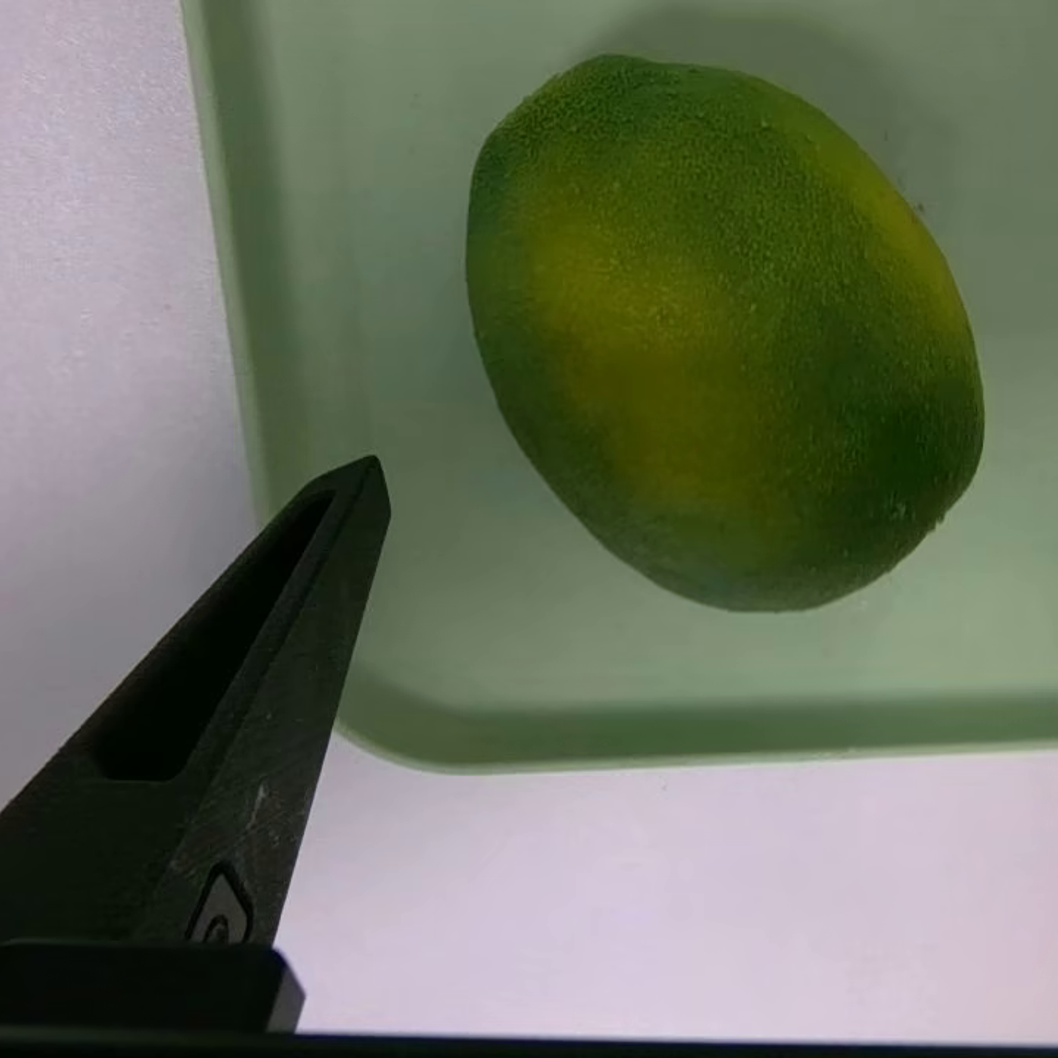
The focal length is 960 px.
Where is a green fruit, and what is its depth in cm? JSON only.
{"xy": [725, 328], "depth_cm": 11.4}
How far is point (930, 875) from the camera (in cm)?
24.4
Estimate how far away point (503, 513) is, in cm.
18.5
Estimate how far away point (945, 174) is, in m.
0.168
